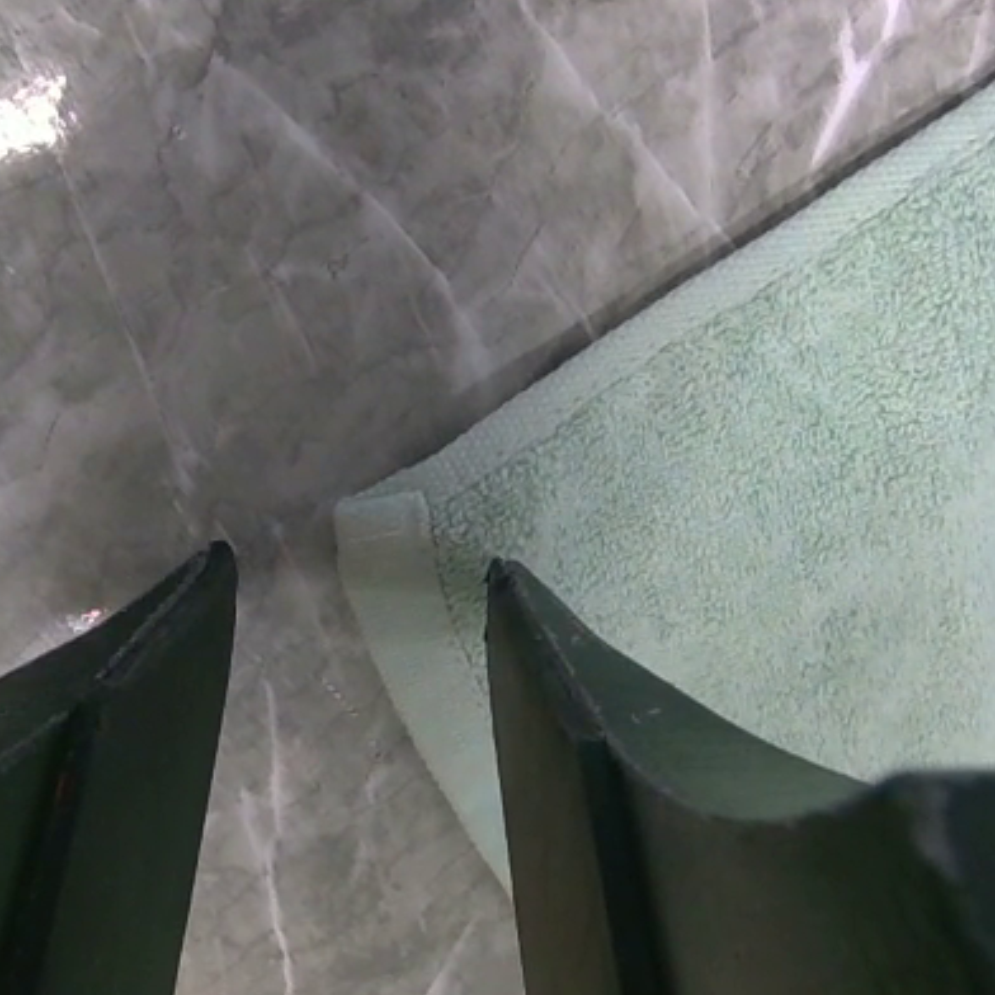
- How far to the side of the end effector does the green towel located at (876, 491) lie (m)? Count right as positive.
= +0.090
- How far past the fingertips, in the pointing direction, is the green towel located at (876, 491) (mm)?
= 26
